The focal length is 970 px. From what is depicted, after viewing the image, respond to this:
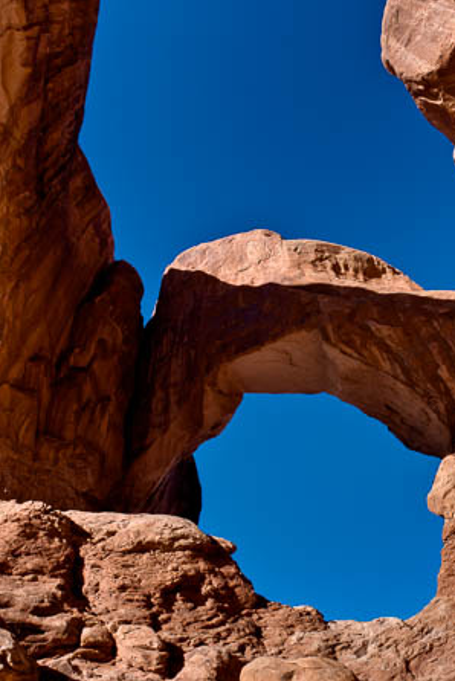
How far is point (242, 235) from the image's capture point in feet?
55.7

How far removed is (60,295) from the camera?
44.2ft

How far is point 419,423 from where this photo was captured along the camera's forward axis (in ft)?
44.7

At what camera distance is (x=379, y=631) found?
9751mm

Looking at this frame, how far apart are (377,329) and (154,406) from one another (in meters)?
3.53

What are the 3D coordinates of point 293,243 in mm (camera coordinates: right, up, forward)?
(1122, 1638, 16229)

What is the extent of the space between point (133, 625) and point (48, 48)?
267 inches

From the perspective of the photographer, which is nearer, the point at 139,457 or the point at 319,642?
the point at 319,642

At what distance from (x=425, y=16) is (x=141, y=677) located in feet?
31.8

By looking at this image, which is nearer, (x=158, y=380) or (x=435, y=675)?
(x=435, y=675)

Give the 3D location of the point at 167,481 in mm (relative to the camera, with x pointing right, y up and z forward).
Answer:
(-1096, -2587, 18062)

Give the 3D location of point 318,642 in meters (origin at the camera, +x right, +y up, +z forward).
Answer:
(0.90, -2.97, 9.68)

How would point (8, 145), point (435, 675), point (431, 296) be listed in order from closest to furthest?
point (435, 675), point (8, 145), point (431, 296)

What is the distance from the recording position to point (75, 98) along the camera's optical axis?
41.7 ft

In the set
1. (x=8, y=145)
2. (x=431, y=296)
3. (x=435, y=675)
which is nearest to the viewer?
(x=435, y=675)

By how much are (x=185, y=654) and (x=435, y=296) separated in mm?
6972

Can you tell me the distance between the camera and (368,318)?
13.3 metres

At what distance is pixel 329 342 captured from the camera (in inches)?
528

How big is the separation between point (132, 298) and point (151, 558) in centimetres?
584

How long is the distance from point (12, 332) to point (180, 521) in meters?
3.58

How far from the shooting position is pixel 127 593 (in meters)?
9.51

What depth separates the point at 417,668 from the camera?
30.0ft

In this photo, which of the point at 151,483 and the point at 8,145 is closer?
the point at 8,145
